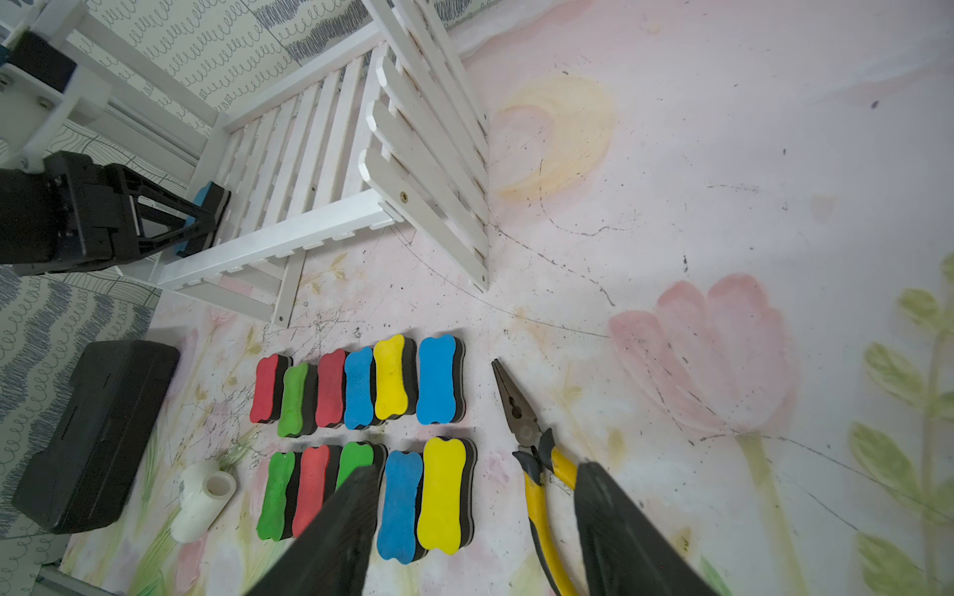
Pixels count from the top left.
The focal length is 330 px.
I'd like to know which is nearer the camera: the black case or the blue whiteboard eraser.
=> The closer one is the blue whiteboard eraser.
Width of the small white block please. Measure in mm. Roughly is fine.
=> Something like 48 mm.
